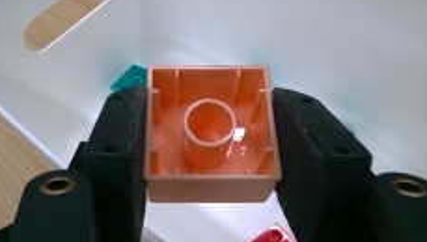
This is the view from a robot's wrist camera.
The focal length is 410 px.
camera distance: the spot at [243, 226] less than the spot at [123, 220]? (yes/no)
no
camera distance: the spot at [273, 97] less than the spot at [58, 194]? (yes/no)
no
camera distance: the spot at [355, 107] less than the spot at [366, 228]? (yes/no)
no
